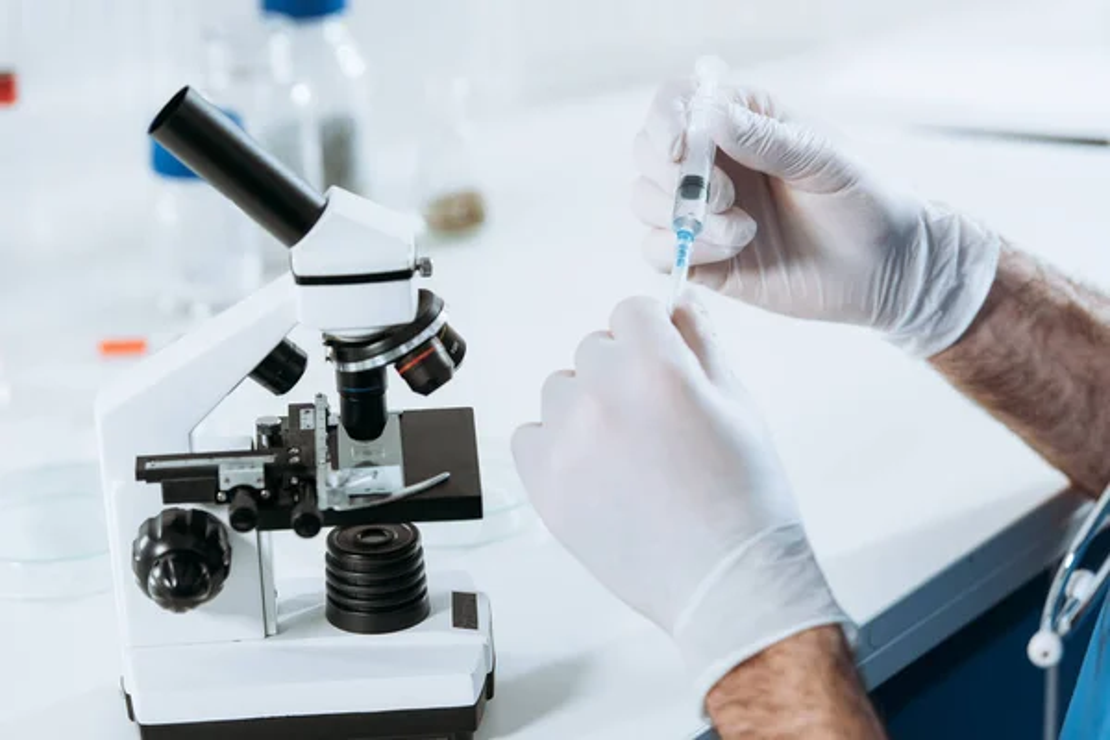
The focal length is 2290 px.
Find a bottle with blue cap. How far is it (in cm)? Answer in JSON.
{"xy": [198, 243], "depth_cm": 140.4}
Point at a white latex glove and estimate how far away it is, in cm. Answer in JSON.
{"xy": [672, 491], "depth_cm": 92.7}
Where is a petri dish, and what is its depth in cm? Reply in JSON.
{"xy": [494, 504], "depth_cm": 111.1}
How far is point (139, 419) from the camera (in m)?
0.913
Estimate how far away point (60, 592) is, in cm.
103.9
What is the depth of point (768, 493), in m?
0.938
